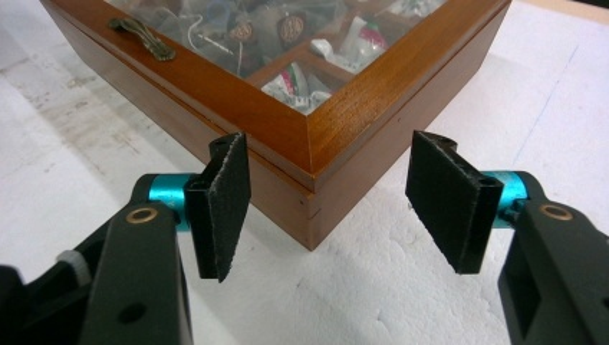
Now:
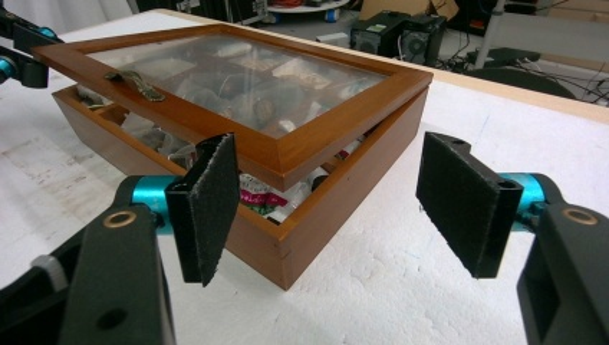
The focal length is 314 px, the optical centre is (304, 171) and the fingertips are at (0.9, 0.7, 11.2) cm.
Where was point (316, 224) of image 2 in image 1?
[354, 177]
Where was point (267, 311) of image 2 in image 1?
[288, 273]
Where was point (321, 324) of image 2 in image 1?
[351, 294]
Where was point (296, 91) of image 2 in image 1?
[334, 4]
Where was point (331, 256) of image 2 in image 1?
[366, 213]
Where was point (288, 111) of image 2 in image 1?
[323, 29]
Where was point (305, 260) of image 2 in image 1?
[335, 217]
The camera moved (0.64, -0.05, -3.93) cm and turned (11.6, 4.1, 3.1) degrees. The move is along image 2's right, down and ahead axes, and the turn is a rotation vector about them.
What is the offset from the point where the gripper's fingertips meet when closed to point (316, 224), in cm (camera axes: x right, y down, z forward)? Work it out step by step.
Match in image 1: (354, 177)
Lens distortion: small
Corrected for the turn = (354, 177) rotated by (-11.6, -4.1, -3.1) degrees = (334, 239)
Parallax in x = 334 - 316 = 18 px
Pixels from centre = 334 - 304 = 30 px
Depth = (focal length · move right - pixels from centre · move ahead) / parallax = (314 · 0.64 - 30 · (-3.93)) / 18 = (200.96 - (-117.9)) / 18 = 318.86 / 18 = 17.7 cm
Right of the camera = (x - centre x) · depth / focal length = (316 - 304) · 17.7 / 314 = 0.7 cm
Down from the camera = (y - centre y) · depth / focal length = (224 - 171) · 17.7 / 314 = 3.0 cm
From the fingertips = (right, down, depth) - fingertips = (0.7, 3.0, 17.7) - (0.9, 0.7, 11.2) = (-0.2, 2.3, 6.5) cm
Between the fingers? no
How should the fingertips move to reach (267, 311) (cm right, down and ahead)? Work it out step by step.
Match in image 1: (288, 273)
Lens distortion: small
Corrected for the turn = (288, 273) rotated by (-11.6, -4.1, -3.1) degrees = (271, 352)
Parallax in y = 352 - 311 = 41 px
Pixels from centre = 352 - 171 = 181 px
Depth = (focal length · move down - pixels from centre · move ahead) / parallax = (314 · (-0.05) - 181 · (-3.93)) / 41 = (-15.7 - (-711.33)) / 41 = 695.63 / 41 = 17.0 cm
Right of the camera = (x - centre x) · depth / focal length = (267 - 304) · 17.0 / 314 = -2.0 cm
Down from the camera = (y - centre y) · depth / focal length = (311 - 171) · 17.0 / 314 = 7.6 cm
From the fingertips = (right, down, depth) - fingertips = (-2.0, 7.6, 17.0) - (0.9, 0.7, 11.2) = (-2.9, 6.9, 5.8) cm
Between the fingers? no
